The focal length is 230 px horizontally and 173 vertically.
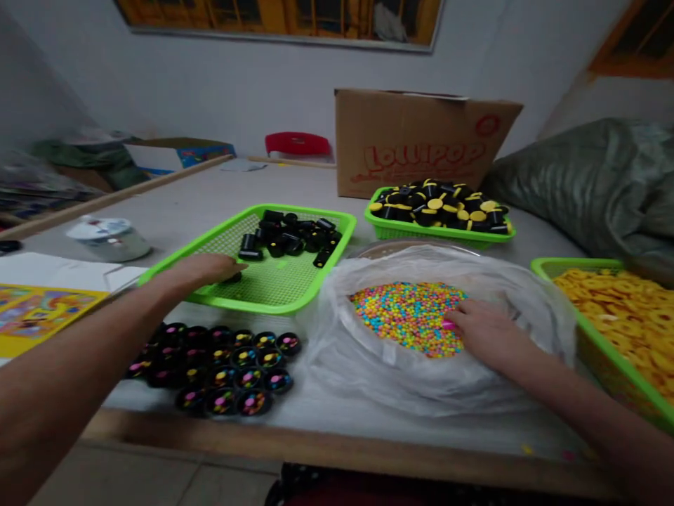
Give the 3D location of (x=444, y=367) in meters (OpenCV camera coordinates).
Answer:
(0.120, 0.170, 0.235)

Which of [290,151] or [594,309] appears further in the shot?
[290,151]

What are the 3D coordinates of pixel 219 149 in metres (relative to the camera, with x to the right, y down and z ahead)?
(-0.699, -0.842, 1.511)

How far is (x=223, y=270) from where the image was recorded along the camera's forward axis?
1.203ft

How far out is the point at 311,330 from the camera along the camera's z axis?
349 millimetres

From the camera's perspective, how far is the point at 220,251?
0.493 metres

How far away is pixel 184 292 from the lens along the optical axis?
310 mm

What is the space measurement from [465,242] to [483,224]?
2.47 inches

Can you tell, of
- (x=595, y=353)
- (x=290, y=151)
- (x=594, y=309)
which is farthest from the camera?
(x=290, y=151)

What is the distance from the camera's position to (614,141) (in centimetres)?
47.2

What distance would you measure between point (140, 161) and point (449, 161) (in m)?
1.771

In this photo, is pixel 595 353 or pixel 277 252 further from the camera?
pixel 277 252

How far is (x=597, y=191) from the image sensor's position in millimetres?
444

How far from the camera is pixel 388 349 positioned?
263 mm

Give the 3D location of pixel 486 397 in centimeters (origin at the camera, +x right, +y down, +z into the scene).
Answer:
(16.5, 21.4, 22.7)

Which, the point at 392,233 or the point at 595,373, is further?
the point at 392,233

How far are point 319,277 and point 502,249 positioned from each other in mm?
458

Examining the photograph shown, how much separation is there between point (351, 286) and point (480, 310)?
0.183 m

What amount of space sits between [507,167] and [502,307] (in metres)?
0.780

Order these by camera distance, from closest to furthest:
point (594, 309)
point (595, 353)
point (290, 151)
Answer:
1. point (595, 353)
2. point (594, 309)
3. point (290, 151)

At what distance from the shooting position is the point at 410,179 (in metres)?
0.693

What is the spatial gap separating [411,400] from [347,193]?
2.484 ft

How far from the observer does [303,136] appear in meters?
1.597
